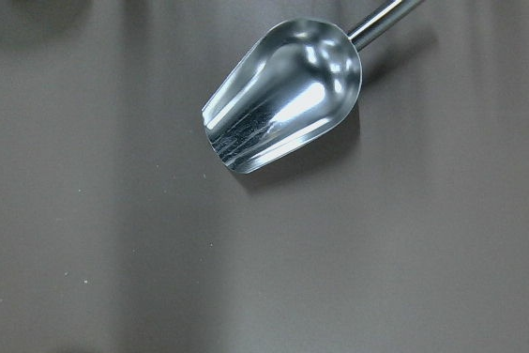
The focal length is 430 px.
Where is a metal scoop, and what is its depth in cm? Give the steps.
Position in the image: (282, 94)
Edge pixels: (266, 34), (353, 108)
Size in pixels = √((353 − 266)² + (108 − 34)²) = 114 px
Actual size ≈ 9.3 cm
Depth = focal length × actual size ÷ size in pixels = 430 × 9.3 ÷ 114 = 35.1 cm
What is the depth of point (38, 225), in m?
0.393
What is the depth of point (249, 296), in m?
0.387
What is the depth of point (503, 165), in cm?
38.6
